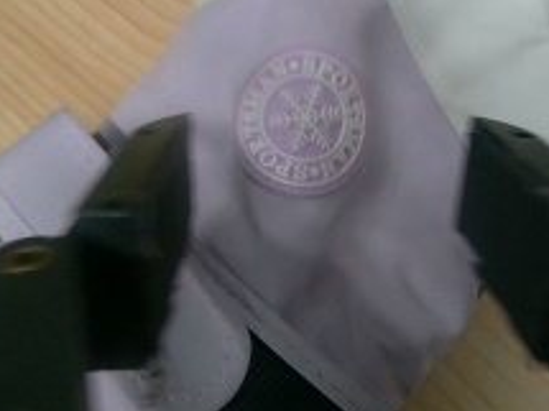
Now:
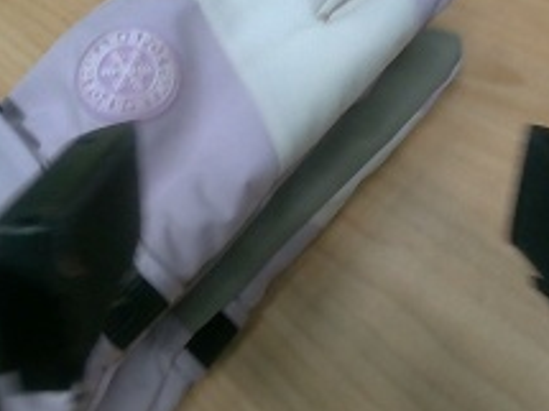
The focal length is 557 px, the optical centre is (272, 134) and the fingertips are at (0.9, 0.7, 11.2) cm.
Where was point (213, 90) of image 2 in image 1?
[412, 135]
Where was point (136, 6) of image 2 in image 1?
[297, 4]
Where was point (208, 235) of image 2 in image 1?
[434, 356]
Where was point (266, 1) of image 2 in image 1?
out of view
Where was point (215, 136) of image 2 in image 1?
[417, 202]
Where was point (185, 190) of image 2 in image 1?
[391, 284]
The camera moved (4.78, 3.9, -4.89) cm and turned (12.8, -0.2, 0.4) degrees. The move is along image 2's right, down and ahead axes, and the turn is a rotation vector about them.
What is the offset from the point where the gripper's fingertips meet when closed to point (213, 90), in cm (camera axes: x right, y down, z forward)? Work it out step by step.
In image 1: (412, 135)
Lens distortion: small
With the camera's turn undone = (412, 135) rotated by (-12.8, 0.2, -0.4) degrees = (418, 261)
Shift in x = 418 - 213 = 205 px
Pixels from centre = 418 - 272 = 146 px
Depth = (focal length * move right - pixels from centre * move ahead) / shift = (557 * 4.78 - 146 * (-4.89)) / 205 = (2662.46 - (-713.94)) / 205 = 3376.4 / 205 = 16.5 cm
Right of the camera = (x - centre x) * depth / focal length = (213 - 272) * 16.5 / 557 = -1.7 cm
Down from the camera = (y - centre y) * depth / focal length = (90 - 134) * 16.5 / 557 = -1.3 cm
Offset = (right, down, depth) - fingertips = (-1.7, -1.3, 16.5) - (0.9, 0.7, 11.2) = (-2.6, -2.0, 5.3) cm
Between the fingers? no
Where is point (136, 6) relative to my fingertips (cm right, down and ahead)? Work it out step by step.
In image 1: (297, 4)
Lens distortion: small
With the camera's turn undone = (297, 4) rotated by (-12.8, 0.2, -0.4) degrees = (298, 131)
Shift in x = 298 - 136 = 162 px
Pixels from centre = 298 - 272 = 26 px
Depth = (focal length * move right - pixels from centre * move ahead) / shift = (557 * 4.78 - 26 * (-4.89)) / 162 = (2662.46 - (-127.14)) / 162 = 2789.6 / 162 = 17.2 cm
Right of the camera = (x - centre x) * depth / focal length = (136 - 272) * 17.2 / 557 = -4.2 cm
Down from the camera = (y - centre y) * depth / focal length = (6 - 134) * 17.2 / 557 = -4.0 cm
Offset = (right, down, depth) - fingertips = (-4.2, -4.0, 17.2) - (0.9, 0.7, 11.2) = (-5.1, -4.7, 6.0) cm
Between the fingers? no
